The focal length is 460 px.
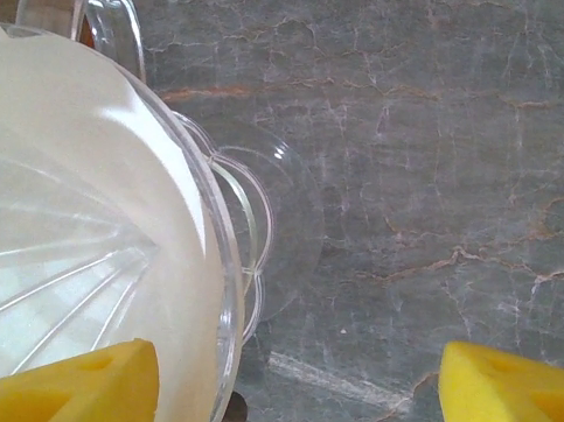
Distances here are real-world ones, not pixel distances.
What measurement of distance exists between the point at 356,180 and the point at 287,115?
0.181ft

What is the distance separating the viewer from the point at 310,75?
0.865 feet

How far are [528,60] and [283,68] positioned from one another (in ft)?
0.457

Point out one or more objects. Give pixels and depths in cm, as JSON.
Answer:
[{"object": "desk", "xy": [480, 149], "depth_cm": 25.3}]

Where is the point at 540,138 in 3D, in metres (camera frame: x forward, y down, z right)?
(0.249, -0.041, 0.145)

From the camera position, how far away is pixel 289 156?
268mm

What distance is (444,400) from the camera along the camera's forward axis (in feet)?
0.302

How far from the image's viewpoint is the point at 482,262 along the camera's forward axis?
10.10 inches

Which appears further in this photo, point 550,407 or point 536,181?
point 536,181

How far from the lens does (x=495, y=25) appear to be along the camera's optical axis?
9.80 inches

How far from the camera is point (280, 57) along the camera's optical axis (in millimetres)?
265

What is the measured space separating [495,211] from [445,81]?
0.080 meters

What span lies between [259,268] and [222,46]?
0.442 feet

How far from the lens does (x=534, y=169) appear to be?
0.821 ft

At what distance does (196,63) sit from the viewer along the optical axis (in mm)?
272

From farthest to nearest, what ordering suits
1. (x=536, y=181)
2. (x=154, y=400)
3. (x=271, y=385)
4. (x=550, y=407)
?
(x=271, y=385) → (x=536, y=181) → (x=154, y=400) → (x=550, y=407)

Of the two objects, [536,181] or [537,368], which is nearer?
[537,368]

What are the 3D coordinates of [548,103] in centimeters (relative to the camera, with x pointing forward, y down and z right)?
(24.7, -6.1, 15.0)
